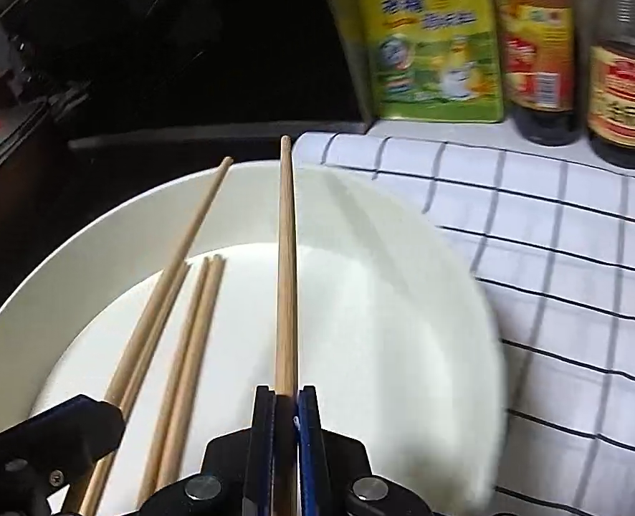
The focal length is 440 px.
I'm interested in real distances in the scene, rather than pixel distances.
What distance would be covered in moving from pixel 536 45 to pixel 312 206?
0.723 ft

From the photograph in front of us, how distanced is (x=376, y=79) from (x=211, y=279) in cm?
27.1

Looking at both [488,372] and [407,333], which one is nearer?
[488,372]

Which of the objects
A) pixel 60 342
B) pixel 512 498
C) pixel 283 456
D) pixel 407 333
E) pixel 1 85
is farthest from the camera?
pixel 1 85

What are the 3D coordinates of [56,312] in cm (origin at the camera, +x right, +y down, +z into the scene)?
(-18.0, 3.5, 26.6)

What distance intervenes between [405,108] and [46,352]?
1.247ft

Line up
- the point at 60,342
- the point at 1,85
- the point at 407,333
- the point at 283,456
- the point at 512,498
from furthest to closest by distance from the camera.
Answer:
the point at 1,85
the point at 60,342
the point at 407,333
the point at 512,498
the point at 283,456

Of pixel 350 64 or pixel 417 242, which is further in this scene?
pixel 350 64

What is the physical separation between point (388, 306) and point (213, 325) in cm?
10.2

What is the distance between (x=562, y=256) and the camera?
25.3 cm

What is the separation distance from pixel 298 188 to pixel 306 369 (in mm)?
103

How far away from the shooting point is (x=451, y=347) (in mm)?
185

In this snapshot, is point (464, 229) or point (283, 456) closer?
point (283, 456)

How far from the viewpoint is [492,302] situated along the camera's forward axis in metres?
0.243

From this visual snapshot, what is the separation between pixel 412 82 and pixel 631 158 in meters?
0.213

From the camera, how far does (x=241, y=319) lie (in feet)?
0.822

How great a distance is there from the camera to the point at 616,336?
0.671ft

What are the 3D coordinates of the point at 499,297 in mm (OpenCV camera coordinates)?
(108, 21, 245)

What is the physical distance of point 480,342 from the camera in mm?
140

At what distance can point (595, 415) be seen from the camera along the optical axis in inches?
7.04

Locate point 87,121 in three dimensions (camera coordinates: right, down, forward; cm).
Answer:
(-37.5, -23.7, 63.9)

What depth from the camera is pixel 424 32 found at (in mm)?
368

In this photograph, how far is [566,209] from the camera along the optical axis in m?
0.268
